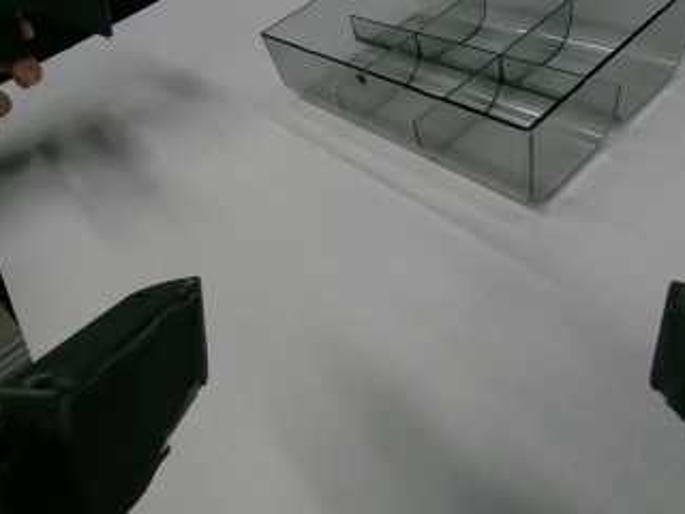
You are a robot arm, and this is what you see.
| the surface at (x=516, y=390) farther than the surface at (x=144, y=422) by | 7.7 centimetres |
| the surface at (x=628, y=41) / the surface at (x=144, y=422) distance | 19.7 centimetres |
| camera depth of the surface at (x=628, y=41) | 16.5 centimetres |
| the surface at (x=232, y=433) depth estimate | 17.1 centimetres |
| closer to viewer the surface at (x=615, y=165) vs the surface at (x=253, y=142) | the surface at (x=615, y=165) |
